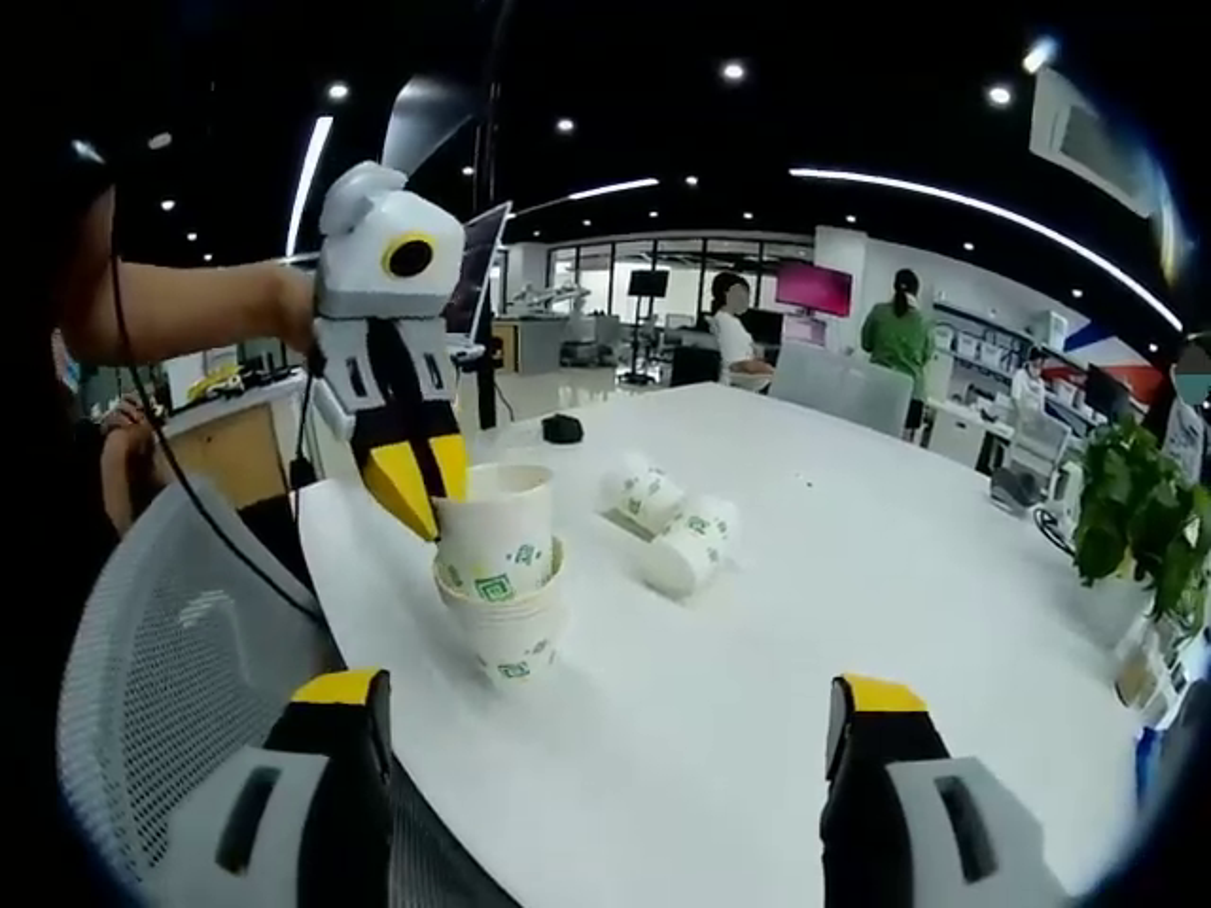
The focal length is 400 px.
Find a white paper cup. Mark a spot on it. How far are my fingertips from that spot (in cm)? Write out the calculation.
Where the fingertips would meet: pixel (639, 650), depth: about 12.8 cm
White paper cup: pixel (494, 547), depth: about 16.8 cm
Forward = object depth - fingertip depth = 16.8 - 12.8 = 4.0 cm
Right of the fingertips: about -6.0 cm
Down from the fingertips: about -2.9 cm
Straight-line distance = sqrt(forward^2 + right^2 + down^2) = sqrt(4.0^2 + (-6.0)^2 + (-2.9)^2) = 7.8 cm
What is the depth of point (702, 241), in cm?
490.0
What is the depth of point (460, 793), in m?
0.159
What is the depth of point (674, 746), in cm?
20.0
